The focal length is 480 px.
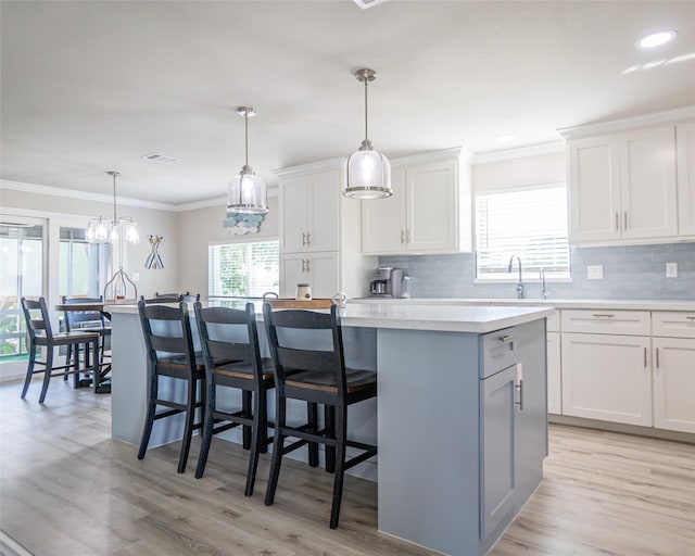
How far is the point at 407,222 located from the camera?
481 cm

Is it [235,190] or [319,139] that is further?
[319,139]

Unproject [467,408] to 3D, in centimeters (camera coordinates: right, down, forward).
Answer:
(46, 50, 181)

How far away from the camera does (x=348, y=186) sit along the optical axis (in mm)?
2768

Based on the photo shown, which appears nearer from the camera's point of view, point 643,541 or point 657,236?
point 643,541

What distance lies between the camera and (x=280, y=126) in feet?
12.5

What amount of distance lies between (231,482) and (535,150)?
380cm

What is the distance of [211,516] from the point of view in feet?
7.11

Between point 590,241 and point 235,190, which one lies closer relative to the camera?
point 235,190

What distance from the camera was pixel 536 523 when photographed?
2105 millimetres

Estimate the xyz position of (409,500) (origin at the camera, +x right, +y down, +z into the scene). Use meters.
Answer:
(0.25, 0.91, 1.94)

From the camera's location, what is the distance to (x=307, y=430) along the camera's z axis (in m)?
2.58

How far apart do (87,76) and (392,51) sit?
1.85 metres

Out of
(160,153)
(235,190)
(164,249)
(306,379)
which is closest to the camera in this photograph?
(306,379)

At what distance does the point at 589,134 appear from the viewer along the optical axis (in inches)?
151

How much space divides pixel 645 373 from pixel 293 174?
3745 mm

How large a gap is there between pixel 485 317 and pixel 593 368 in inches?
82.9

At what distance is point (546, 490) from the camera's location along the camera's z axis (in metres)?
2.46

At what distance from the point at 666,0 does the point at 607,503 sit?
2.37 meters

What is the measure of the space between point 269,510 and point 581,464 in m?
1.87

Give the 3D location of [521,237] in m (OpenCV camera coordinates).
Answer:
(1.68, -0.39, 4.58)

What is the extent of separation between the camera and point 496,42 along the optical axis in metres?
2.54

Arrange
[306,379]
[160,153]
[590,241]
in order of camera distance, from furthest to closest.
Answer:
1. [160,153]
2. [590,241]
3. [306,379]
